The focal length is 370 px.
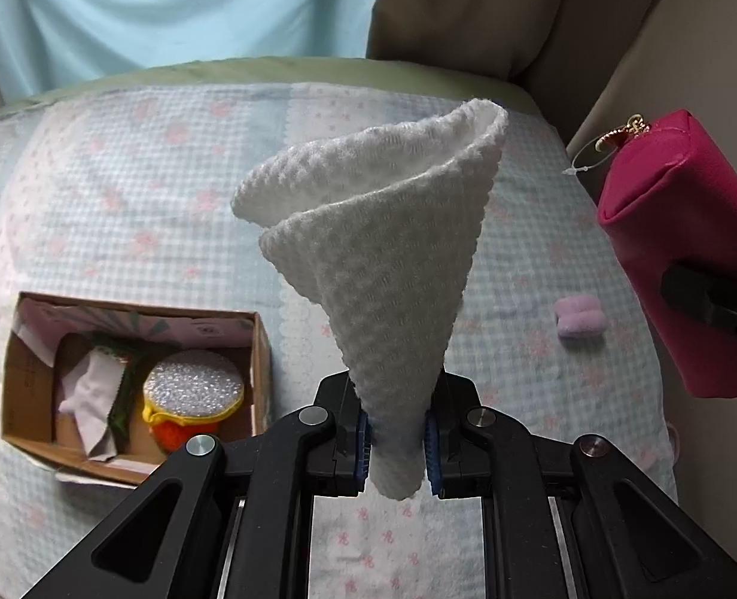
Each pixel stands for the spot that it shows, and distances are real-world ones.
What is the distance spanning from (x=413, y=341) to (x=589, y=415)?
1.531 ft

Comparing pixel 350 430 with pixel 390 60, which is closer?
pixel 350 430

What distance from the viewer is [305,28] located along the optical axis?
758 millimetres

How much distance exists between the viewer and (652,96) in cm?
50.3

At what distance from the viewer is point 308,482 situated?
7.4 centimetres

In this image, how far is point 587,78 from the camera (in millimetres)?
627

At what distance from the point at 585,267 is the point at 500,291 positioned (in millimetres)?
168

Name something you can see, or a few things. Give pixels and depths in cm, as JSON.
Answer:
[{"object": "glittery-lidded jar", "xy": [192, 393], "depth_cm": 32.1}, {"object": "folded white waffle cloth", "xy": [386, 270], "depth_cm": 6.8}, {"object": "open cardboard box", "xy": [254, 360], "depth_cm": 31.4}, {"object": "bed", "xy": [99, 198], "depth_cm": 45.2}]

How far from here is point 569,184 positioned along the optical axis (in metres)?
0.572

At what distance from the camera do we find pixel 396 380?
82mm

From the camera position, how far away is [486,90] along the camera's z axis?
26.23 inches

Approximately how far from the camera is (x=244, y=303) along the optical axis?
0.434 meters

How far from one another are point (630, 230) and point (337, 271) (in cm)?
8.9

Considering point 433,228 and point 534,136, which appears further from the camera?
point 534,136

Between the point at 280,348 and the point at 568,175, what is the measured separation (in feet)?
1.874

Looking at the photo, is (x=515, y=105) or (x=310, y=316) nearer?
(x=310, y=316)

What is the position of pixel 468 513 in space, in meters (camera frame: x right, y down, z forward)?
(0.106, 0.248, 0.360)

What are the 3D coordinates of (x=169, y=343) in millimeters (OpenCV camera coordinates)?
(-230, 57, 382)
